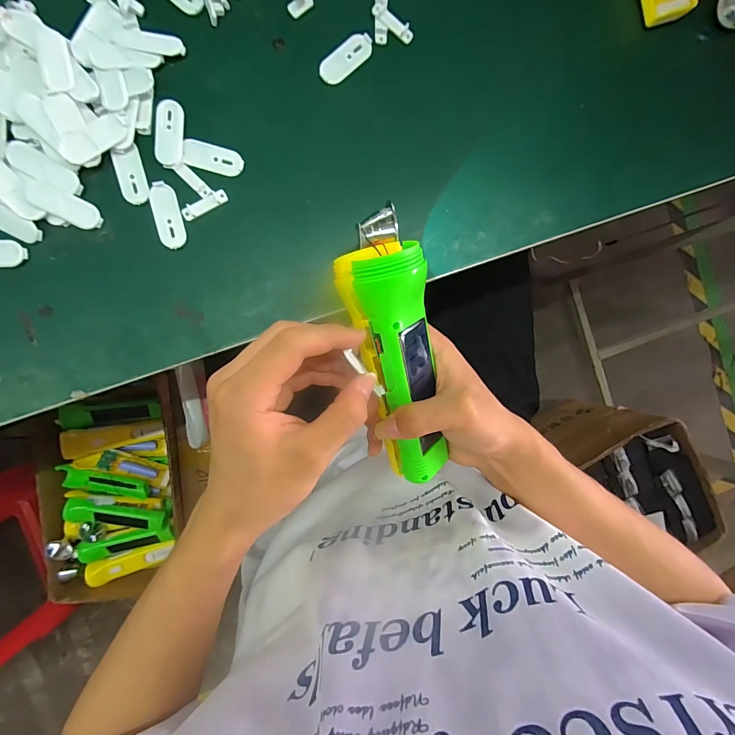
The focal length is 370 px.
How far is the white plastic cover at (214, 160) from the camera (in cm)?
29.1
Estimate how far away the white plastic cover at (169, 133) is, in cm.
28.6
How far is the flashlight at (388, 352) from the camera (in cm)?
24.8
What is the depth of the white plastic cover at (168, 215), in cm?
29.1
